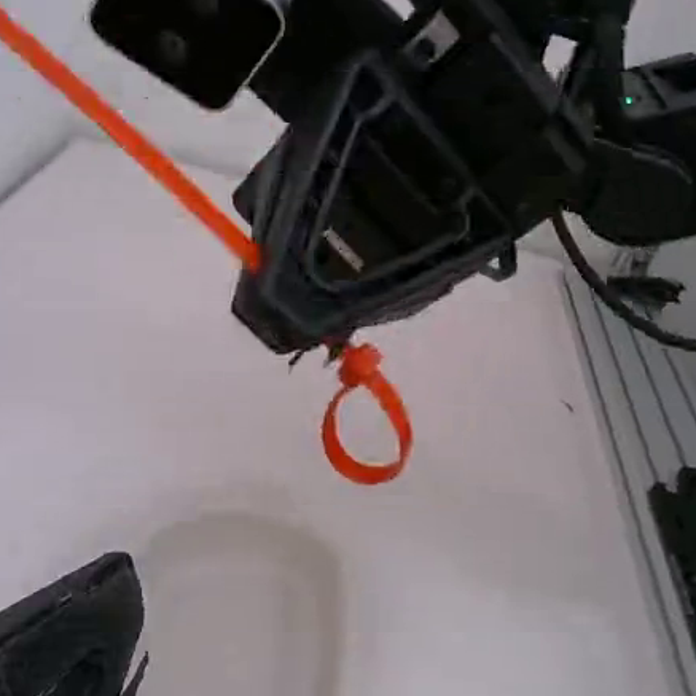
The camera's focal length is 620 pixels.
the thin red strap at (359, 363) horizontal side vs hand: left
